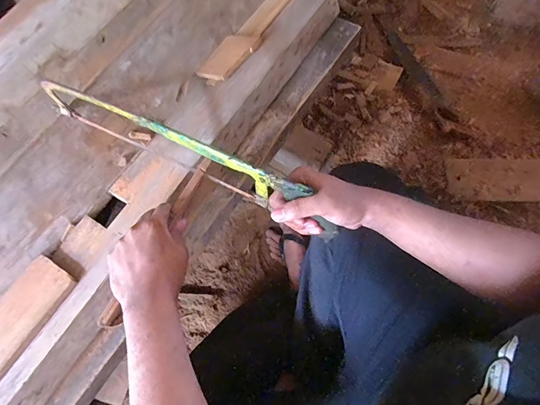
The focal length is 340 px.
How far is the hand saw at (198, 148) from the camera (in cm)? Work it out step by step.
Edges: (40, 84), (338, 227)
Actual size ≈ 40.8 cm
Size in the image = √((338 - 40)² + (227 - 84)²) = 331 px
Distance from the camera = focal length · actual size / size in the image = 340 · 40.8 / 331 = 41.9 cm
